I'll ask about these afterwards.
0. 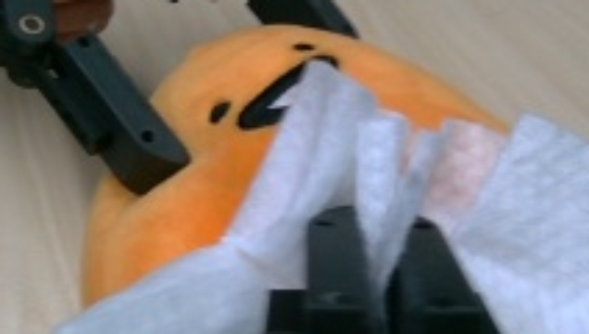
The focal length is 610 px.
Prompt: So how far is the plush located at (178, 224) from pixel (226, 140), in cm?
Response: 3.3 centimeters

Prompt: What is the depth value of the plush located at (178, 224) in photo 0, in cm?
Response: 12.0 centimeters

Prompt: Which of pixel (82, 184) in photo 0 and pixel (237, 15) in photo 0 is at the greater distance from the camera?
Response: pixel (237, 15) in photo 0

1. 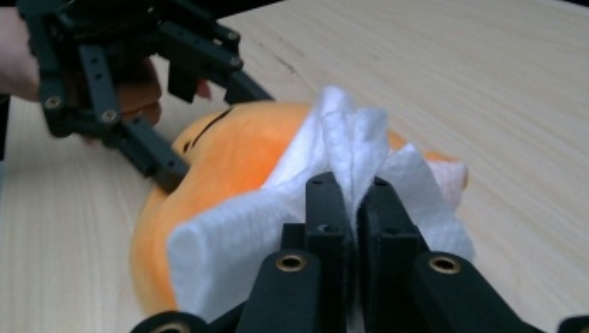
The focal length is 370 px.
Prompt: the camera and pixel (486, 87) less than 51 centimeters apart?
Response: yes

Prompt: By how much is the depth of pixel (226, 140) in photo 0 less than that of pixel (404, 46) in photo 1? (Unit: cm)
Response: 23.9 centimeters

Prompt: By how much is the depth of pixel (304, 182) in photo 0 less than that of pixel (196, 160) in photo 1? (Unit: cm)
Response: 4.2 centimeters

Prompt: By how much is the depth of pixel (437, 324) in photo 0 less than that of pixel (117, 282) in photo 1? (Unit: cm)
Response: 14.1 centimeters

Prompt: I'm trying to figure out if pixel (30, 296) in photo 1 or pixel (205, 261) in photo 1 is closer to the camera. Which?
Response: pixel (205, 261) in photo 1

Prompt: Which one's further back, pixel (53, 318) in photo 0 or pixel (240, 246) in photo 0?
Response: pixel (53, 318) in photo 0

